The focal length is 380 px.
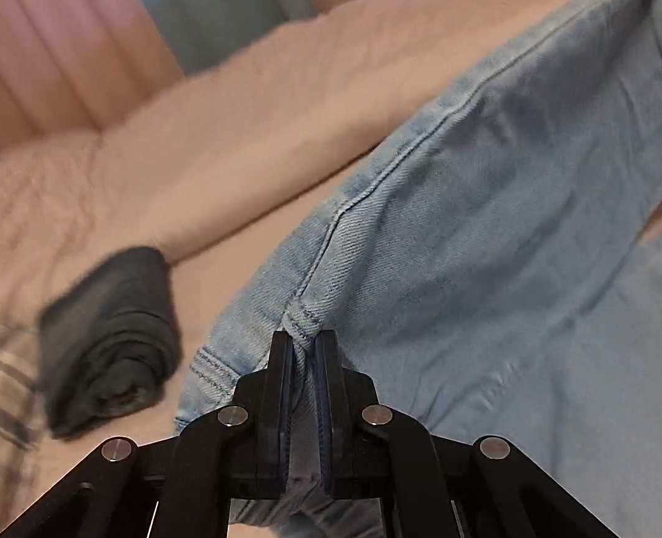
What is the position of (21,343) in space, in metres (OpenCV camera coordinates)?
(-0.443, 0.121, 0.407)

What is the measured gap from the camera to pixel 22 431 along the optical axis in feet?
1.085

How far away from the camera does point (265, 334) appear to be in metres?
0.108

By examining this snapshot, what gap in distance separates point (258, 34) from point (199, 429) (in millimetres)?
1151

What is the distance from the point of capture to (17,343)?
40.1cm

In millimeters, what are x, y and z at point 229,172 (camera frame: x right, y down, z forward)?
(-123, -116, 438)

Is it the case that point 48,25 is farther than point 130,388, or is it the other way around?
point 48,25

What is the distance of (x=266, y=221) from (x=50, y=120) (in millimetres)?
1002

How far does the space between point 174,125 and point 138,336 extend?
1.918 ft

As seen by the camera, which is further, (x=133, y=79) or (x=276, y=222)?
(x=133, y=79)

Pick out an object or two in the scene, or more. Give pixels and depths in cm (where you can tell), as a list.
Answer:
- rolled dark garment (111, 339): 29.9 cm
- light blue denim pants (495, 203)

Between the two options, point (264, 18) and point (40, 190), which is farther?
point (264, 18)

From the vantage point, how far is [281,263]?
4.57 inches

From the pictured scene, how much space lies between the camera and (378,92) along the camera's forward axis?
0.428 meters

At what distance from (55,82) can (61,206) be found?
1.926 feet

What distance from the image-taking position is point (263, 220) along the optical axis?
45.3cm

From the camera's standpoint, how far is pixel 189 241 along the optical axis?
452 millimetres

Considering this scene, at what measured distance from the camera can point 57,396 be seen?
0.292 m
